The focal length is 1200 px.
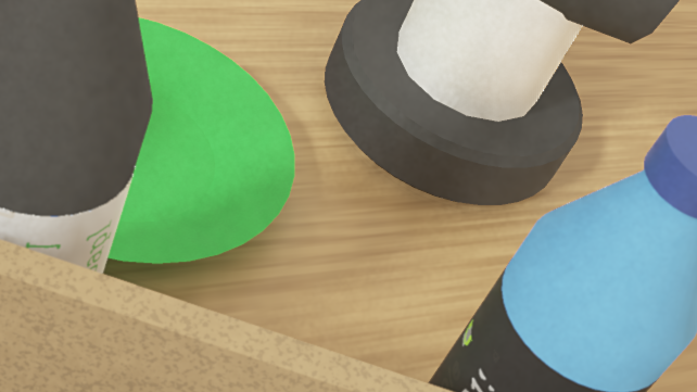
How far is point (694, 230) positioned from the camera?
1.138ft

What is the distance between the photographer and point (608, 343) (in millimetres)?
358

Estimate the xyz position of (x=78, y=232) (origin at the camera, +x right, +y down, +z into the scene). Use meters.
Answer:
(-0.079, 0.011, 0.357)

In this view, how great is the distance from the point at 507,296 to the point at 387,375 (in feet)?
0.200

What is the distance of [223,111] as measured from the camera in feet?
1.835

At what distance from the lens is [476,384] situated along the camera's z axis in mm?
399

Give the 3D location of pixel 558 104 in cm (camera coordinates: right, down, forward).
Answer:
(10.7, -4.6, 61.1)

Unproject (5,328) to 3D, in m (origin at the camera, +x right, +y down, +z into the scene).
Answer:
(-0.095, 0.037, 0.335)

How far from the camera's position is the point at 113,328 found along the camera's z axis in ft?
1.079

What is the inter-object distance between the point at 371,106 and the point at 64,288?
0.269m

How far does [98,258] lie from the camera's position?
0.379 metres

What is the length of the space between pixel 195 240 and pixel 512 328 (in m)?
0.164

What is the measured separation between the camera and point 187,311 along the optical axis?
13.09 inches

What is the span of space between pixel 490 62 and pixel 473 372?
0.655ft

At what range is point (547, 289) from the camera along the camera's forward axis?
36.4cm

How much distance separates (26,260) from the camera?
12.83 inches
